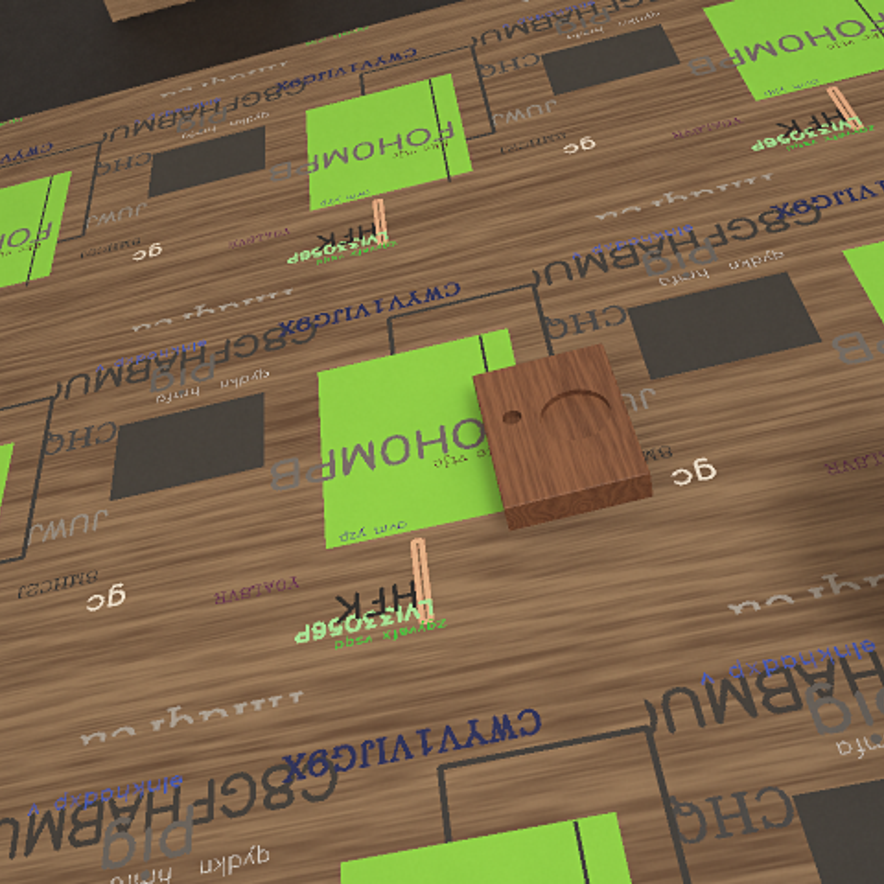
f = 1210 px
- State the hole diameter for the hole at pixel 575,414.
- Around 30 millimetres
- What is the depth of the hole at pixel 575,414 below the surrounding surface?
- Around 3 millimetres
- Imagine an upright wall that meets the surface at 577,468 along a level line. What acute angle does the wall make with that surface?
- Around 90 deg
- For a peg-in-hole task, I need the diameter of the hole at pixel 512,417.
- Around 9 millimetres
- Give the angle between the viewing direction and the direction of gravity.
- Around 45 deg
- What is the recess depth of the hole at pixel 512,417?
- Around 4 millimetres
